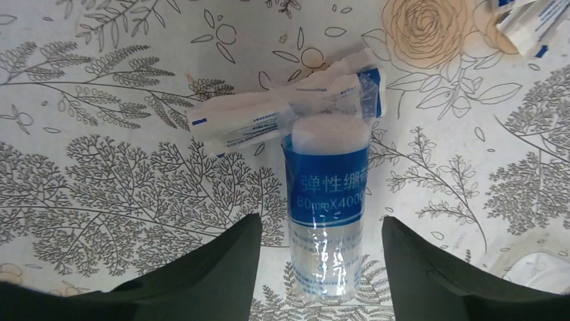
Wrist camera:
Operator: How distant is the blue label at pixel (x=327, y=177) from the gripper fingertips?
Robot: 3.0 centimetres.
